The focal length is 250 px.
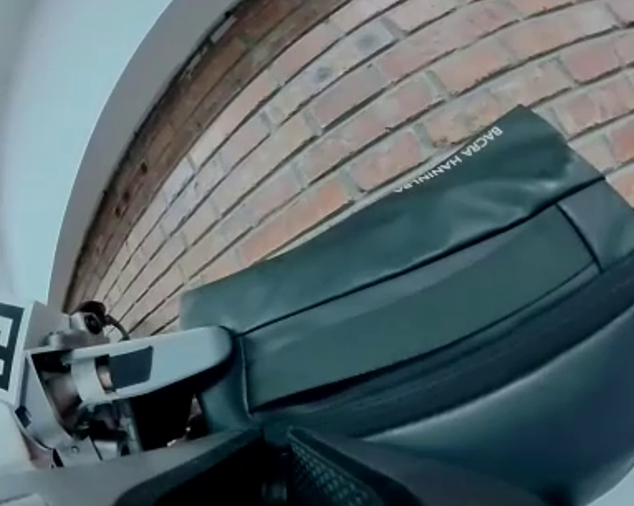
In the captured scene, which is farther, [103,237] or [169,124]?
[103,237]

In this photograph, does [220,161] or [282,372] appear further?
[220,161]

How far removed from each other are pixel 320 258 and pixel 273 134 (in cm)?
33.5

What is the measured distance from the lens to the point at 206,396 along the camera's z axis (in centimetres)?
13.1

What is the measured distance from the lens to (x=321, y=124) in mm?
386

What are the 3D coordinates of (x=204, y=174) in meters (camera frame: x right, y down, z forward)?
(-0.223, -0.168, 0.482)

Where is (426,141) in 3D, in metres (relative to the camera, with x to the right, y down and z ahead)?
(0.150, -0.157, 0.337)

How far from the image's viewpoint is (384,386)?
0.11 meters

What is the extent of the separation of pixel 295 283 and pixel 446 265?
0.290 feet

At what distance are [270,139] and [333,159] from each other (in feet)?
0.39

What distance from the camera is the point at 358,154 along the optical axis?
373 mm

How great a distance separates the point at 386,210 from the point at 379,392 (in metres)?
0.11

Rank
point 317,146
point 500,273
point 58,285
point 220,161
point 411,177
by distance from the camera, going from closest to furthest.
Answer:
point 500,273 < point 411,177 < point 317,146 < point 220,161 < point 58,285

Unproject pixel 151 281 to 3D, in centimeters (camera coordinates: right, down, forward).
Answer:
(-46.0, 6.5, 60.5)

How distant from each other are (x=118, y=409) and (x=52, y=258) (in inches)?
36.79

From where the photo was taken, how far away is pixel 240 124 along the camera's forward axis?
436 mm

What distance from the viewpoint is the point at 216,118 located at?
1.487 ft

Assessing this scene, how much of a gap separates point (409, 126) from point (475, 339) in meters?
0.33

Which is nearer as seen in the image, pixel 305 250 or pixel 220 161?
pixel 305 250

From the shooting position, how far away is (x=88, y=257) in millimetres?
754

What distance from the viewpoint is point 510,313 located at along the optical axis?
0.323 feet

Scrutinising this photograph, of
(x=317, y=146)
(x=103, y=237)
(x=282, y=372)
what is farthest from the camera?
(x=103, y=237)

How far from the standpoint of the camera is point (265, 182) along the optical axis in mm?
435
